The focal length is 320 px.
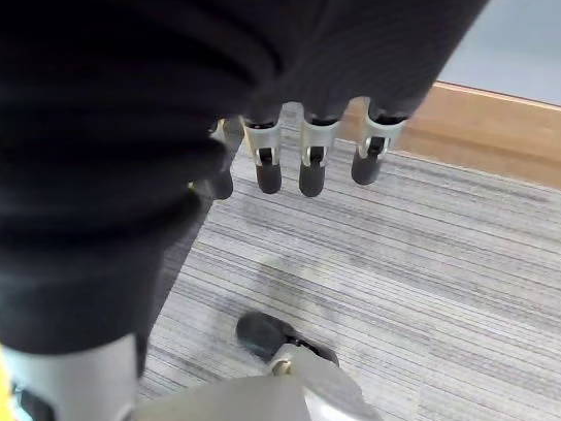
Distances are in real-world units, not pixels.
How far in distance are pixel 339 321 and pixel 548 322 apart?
0.334m

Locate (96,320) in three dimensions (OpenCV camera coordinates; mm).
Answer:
(-34, 20, 59)

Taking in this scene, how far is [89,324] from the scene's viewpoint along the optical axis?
5.9cm

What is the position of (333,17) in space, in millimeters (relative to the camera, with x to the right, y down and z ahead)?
(11, -39, 67)

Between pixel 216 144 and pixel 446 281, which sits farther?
pixel 446 281

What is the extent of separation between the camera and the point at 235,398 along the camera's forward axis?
3.89 inches

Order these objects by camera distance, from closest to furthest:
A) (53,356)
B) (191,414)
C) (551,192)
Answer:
1. (53,356)
2. (191,414)
3. (551,192)

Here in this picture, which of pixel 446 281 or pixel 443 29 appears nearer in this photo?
pixel 443 29

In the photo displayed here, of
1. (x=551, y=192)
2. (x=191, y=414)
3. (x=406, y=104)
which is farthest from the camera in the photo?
(x=551, y=192)

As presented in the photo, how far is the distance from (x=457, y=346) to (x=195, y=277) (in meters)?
0.459

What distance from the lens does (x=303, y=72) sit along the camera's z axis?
0.279 feet

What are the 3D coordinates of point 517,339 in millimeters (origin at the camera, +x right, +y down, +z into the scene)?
(381, 209, 545)

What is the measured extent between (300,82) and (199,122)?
0.040m

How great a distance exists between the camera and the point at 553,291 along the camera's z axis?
1.857ft

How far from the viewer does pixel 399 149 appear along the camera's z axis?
0.662 m

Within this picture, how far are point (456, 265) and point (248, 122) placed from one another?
0.572m

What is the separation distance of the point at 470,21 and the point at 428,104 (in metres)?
0.497

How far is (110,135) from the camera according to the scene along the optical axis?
4.9cm

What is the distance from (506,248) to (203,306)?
0.545 m

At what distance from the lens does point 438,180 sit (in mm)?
640

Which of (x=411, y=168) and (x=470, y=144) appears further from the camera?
(x=411, y=168)

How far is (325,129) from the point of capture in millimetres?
169

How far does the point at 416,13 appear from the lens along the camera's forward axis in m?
0.070
